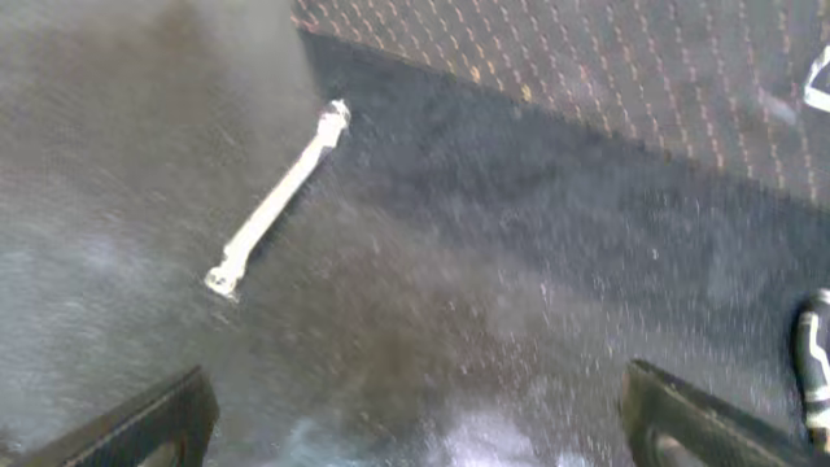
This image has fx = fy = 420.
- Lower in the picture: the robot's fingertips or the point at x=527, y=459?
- The point at x=527, y=459.
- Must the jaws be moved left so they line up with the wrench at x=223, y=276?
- Yes.
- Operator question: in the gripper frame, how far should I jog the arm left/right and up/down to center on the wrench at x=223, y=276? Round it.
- 15 cm left, 9 cm down.
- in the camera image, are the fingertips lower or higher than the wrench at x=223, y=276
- Lower.
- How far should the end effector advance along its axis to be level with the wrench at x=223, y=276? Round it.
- 19 cm.
